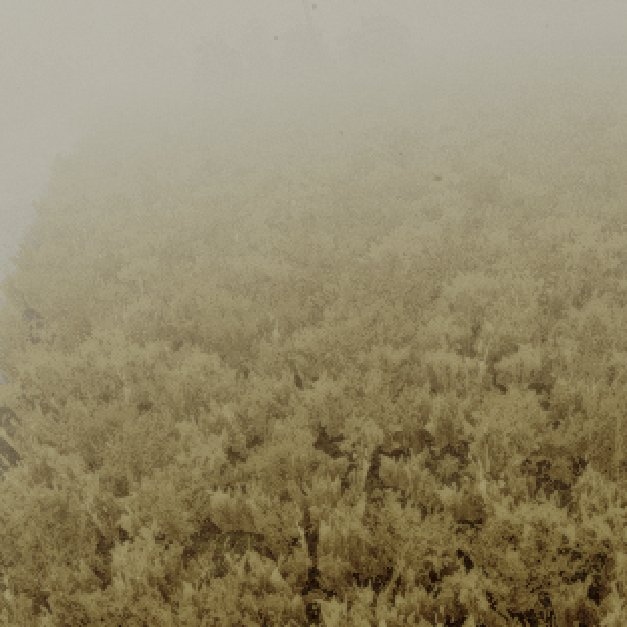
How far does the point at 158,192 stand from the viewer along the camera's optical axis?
45.7 feet

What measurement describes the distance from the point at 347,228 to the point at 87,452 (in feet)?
19.2

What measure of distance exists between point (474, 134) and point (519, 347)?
914 cm

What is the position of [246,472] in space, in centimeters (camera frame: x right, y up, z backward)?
(-52, -124, -481)

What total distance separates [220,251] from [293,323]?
339 cm

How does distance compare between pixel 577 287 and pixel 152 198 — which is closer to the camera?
pixel 577 287

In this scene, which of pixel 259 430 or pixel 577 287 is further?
pixel 577 287

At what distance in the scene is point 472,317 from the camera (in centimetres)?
690

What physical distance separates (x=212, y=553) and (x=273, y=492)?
23.4 inches

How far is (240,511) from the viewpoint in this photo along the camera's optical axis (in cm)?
435

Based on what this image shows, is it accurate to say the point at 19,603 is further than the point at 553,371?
No

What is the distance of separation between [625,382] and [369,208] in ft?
19.0

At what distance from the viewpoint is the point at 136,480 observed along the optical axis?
15.8 feet

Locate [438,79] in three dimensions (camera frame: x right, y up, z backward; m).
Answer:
(4.64, 8.62, -26.44)

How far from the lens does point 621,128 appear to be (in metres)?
12.8

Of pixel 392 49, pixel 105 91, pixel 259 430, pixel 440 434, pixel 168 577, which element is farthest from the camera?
pixel 105 91

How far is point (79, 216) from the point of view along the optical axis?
1230 centimetres

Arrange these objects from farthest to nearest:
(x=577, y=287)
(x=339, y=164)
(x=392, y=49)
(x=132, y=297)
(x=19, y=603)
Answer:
1. (x=392, y=49)
2. (x=339, y=164)
3. (x=132, y=297)
4. (x=577, y=287)
5. (x=19, y=603)

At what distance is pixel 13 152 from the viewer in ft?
96.2

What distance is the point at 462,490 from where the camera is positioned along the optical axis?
4.23 meters

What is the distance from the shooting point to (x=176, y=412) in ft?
18.7

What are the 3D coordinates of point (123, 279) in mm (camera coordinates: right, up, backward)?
(-2785, 449, -9443)
